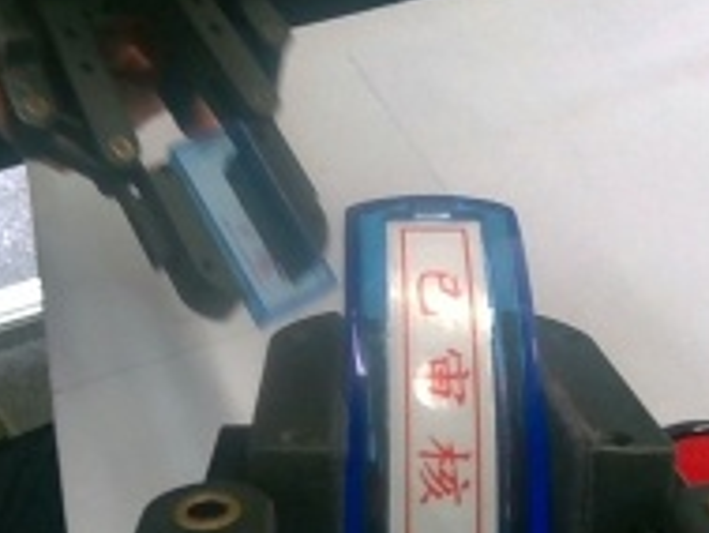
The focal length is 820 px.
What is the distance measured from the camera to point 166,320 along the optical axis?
0.36 metres

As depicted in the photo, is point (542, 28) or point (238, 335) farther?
point (542, 28)

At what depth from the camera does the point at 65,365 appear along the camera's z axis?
346mm

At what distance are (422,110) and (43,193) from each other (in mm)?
209

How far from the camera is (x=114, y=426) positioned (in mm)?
320

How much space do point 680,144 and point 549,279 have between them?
0.12 m

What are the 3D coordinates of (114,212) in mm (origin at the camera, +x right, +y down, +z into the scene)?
(-122, -27, 419)

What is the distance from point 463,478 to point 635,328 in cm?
26.9

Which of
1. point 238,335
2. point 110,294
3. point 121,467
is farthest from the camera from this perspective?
point 110,294

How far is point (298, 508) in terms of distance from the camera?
74 millimetres

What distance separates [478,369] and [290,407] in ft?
0.07

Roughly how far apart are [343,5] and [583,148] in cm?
27.9

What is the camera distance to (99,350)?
0.35 m

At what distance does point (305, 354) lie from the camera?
0.10 meters

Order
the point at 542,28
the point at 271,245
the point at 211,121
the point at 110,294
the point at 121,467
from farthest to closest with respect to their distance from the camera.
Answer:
1. the point at 542,28
2. the point at 110,294
3. the point at 121,467
4. the point at 211,121
5. the point at 271,245

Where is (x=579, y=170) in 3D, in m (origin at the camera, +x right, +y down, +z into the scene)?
(0.111, -0.047, 0.409)

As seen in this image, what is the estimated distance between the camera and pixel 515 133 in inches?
17.20

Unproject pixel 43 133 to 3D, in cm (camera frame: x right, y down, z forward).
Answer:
(-7.8, -3.3, 20.6)

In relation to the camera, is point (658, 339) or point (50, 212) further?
point (50, 212)

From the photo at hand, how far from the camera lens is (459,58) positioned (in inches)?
19.47

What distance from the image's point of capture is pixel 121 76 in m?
0.24

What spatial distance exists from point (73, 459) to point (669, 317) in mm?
245
